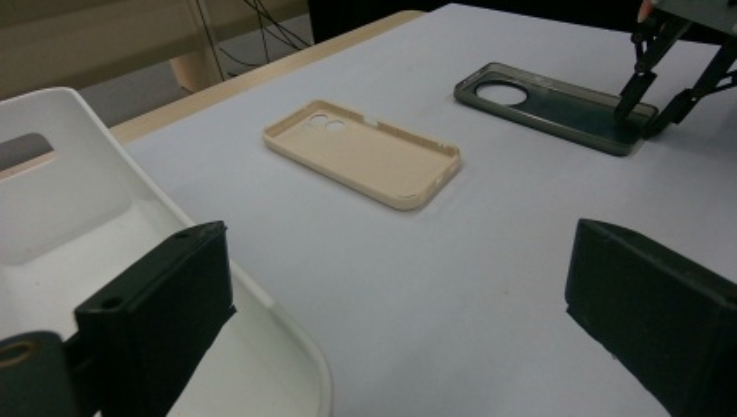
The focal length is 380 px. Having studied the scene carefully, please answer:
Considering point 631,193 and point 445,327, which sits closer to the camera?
point 445,327

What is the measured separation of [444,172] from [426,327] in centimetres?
12.8

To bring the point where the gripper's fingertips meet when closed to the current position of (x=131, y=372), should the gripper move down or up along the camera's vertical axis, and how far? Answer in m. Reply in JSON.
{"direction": "down", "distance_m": 0.019}

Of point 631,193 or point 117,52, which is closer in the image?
point 631,193

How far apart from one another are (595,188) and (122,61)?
166.0 centimetres

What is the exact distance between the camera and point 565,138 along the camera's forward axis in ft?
1.069

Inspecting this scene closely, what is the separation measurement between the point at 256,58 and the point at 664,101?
220.3 centimetres

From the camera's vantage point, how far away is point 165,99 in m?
1.976

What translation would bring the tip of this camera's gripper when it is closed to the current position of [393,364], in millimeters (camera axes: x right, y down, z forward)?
(3, 71, 76)

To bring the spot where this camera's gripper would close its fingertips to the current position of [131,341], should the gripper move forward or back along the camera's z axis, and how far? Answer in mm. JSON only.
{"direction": "back", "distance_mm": 55}

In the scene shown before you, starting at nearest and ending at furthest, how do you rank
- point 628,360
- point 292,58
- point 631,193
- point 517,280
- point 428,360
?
point 628,360, point 428,360, point 517,280, point 631,193, point 292,58

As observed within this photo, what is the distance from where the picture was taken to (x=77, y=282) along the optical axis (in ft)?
0.788

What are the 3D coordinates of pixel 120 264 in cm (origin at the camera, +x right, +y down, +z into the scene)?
(-16.4, 3.7, 24.8)

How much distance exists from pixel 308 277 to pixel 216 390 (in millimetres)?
77

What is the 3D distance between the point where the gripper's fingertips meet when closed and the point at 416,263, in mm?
127

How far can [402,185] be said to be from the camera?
292 millimetres

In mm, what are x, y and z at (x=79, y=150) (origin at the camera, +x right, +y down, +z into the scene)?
(-196, -40, 253)

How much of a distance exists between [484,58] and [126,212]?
414 millimetres

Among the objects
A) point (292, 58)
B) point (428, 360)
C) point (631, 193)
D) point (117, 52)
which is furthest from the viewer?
point (117, 52)

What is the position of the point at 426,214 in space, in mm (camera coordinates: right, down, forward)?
(41, 4, 267)

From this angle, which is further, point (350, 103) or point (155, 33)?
point (155, 33)

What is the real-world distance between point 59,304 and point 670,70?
0.576 metres

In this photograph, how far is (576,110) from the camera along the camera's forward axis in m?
0.349

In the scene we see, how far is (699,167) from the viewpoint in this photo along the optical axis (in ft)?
0.946

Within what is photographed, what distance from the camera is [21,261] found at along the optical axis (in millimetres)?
257

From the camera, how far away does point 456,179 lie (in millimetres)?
295

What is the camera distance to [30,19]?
3.895ft
